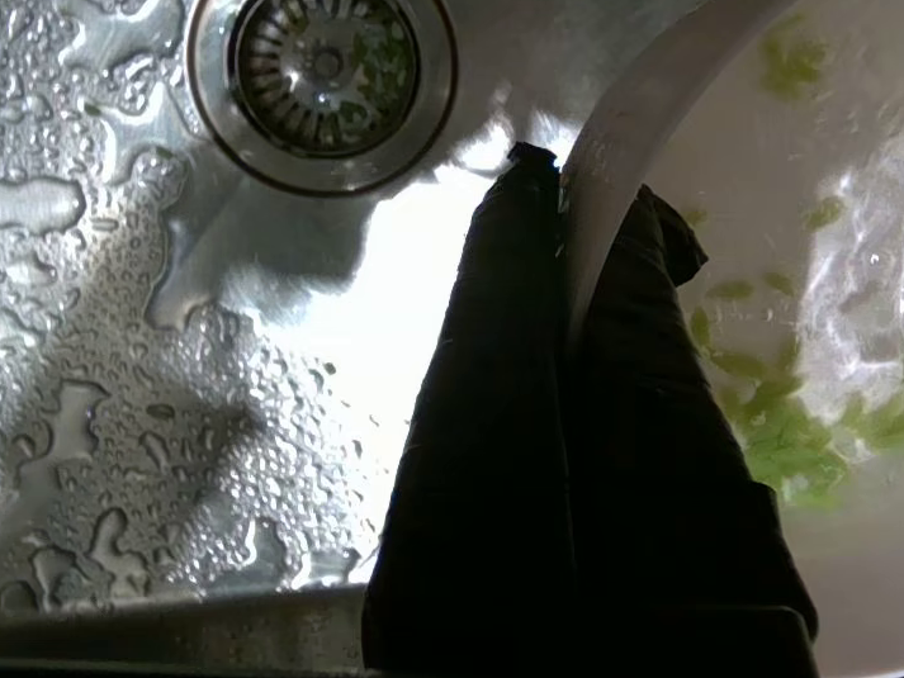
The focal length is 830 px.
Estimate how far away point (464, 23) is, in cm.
38.2
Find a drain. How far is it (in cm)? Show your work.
Position in the image: (323, 60)
Edges: (190, 61), (453, 61)
Apparent size = 453 − 190 = 263 px
True size ≈ 11.9 cm
Depth = focal length × true size ÷ apparent size = 830 × 11.9 ÷ 263 = 37.6 cm
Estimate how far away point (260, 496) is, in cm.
43.9
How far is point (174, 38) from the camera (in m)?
0.367
